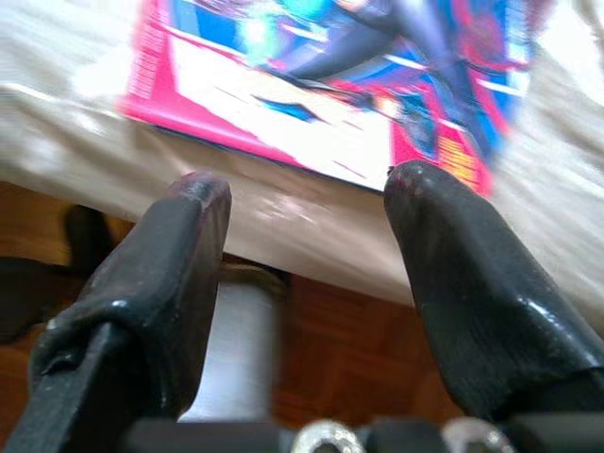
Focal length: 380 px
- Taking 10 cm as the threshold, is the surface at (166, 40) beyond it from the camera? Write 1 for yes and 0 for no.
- 1
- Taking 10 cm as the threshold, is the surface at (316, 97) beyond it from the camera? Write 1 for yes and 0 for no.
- 1
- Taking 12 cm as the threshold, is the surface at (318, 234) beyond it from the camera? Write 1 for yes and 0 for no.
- 1
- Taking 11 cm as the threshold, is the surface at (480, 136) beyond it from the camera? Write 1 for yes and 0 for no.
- 1
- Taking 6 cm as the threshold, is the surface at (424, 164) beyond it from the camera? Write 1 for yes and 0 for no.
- 1
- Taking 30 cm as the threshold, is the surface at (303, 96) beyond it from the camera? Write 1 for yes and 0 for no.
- 0
